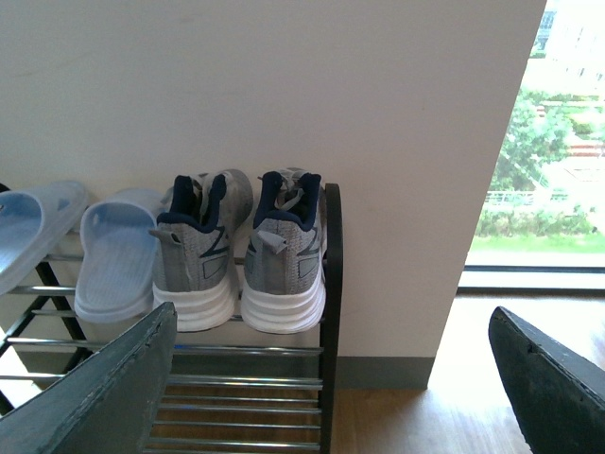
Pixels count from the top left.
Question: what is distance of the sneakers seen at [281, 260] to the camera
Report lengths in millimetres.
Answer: 330mm

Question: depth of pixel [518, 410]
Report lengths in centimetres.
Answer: 9cm

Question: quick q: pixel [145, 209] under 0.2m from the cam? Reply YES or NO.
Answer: NO

